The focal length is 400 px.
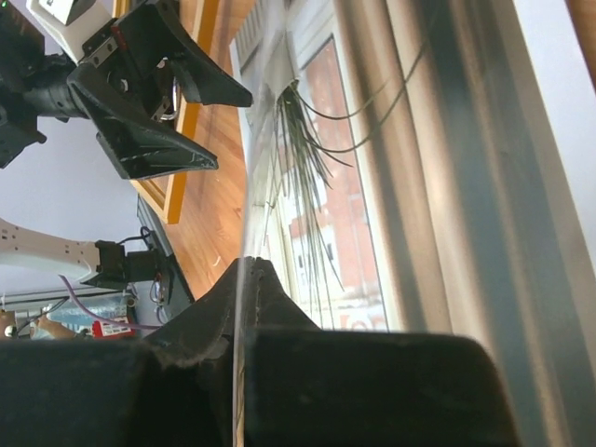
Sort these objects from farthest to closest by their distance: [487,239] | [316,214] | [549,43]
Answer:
1. [316,214]
2. [487,239]
3. [549,43]

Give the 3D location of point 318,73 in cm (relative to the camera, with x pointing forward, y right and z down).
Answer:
(29.3, 1.4, -11.0)

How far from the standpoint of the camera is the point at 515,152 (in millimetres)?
173

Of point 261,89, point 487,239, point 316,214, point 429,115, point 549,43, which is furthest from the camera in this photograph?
point 261,89

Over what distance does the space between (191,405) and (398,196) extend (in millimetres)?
196

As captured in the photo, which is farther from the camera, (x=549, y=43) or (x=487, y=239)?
(x=487, y=239)

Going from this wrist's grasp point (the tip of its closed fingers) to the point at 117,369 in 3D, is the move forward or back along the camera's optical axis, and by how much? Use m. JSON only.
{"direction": "back", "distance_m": 0.115}

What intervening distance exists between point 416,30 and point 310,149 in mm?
116

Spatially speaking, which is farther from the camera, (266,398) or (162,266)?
(162,266)

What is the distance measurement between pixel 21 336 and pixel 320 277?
110.2cm

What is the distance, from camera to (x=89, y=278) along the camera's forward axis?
2.276 feet

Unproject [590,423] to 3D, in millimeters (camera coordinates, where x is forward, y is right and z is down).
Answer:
(154, 106, 73)

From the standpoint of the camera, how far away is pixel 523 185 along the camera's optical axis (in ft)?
0.561

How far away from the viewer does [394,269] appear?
0.236 m

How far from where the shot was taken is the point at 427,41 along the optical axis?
208 mm

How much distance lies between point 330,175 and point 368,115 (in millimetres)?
53

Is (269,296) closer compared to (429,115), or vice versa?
(269,296)

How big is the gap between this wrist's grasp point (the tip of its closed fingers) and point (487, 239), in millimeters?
110

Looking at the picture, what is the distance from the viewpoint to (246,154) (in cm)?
40.8

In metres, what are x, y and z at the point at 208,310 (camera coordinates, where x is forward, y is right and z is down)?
(0.092, -0.021, 0.020)

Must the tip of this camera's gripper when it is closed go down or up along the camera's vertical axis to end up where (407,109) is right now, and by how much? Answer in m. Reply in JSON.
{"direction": "up", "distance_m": 0.079}

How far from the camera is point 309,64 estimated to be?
302mm

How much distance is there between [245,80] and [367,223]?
23.1 centimetres

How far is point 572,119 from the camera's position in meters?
0.155

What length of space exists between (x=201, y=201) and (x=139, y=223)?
0.591 m

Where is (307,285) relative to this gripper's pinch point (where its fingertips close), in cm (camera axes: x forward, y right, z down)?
(17.0, 2.6, 3.2)

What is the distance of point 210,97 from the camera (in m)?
0.382
